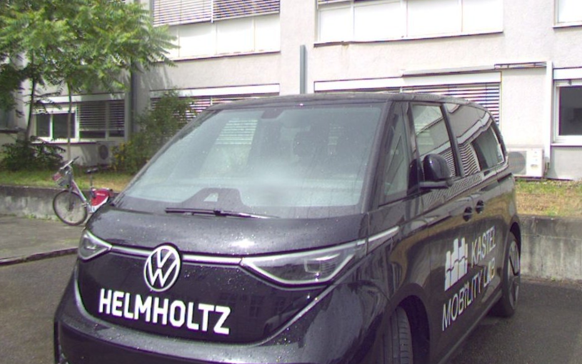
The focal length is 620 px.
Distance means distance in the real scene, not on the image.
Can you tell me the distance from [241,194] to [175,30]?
1447 cm

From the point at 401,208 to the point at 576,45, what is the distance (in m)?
10.2

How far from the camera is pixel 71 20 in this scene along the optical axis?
13.1 metres

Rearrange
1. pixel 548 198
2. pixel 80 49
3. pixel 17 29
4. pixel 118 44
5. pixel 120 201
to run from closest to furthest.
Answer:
pixel 120 201, pixel 548 198, pixel 17 29, pixel 80 49, pixel 118 44

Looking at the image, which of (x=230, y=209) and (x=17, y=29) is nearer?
(x=230, y=209)

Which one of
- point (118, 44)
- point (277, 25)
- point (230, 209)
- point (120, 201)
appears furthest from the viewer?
point (277, 25)

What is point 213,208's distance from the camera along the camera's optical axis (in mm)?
3220

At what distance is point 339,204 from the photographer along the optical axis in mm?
2972

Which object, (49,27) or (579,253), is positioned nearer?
(579,253)

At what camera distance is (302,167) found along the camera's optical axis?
5.03 metres

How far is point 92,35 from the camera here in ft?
42.6

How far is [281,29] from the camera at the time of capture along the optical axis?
1498 cm

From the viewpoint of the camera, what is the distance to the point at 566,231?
6998 millimetres

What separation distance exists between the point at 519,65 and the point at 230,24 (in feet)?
24.0

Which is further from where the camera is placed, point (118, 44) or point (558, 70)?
point (118, 44)

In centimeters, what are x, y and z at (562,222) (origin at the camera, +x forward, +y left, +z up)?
(703, -303, -43)

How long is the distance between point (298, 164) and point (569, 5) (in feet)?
30.3

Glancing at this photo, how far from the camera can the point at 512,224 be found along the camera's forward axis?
19.9 feet

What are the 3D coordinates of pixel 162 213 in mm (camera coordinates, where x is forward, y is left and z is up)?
(3342, 692, -163)

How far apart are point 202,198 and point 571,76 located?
35.0ft

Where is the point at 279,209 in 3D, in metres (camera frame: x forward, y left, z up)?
(3.09, 0.06, -0.13)

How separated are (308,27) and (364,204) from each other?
12163mm

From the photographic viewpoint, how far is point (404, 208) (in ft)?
10.5
